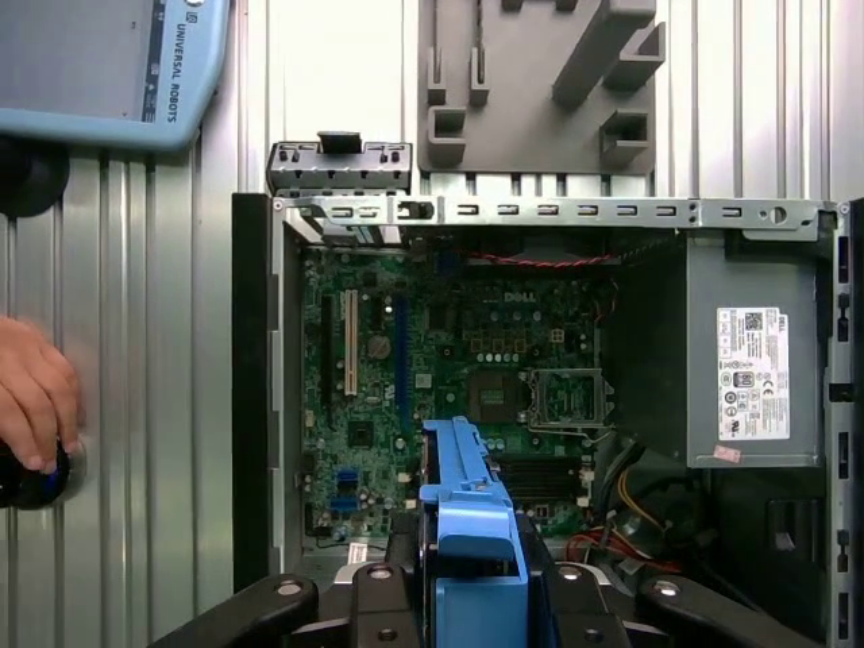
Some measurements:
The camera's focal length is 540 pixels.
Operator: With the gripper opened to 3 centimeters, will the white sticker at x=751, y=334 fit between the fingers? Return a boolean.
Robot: false
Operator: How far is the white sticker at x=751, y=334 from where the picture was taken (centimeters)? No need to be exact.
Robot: About 31 centimeters.
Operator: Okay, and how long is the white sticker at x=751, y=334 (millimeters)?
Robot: Probably 77 millimeters.
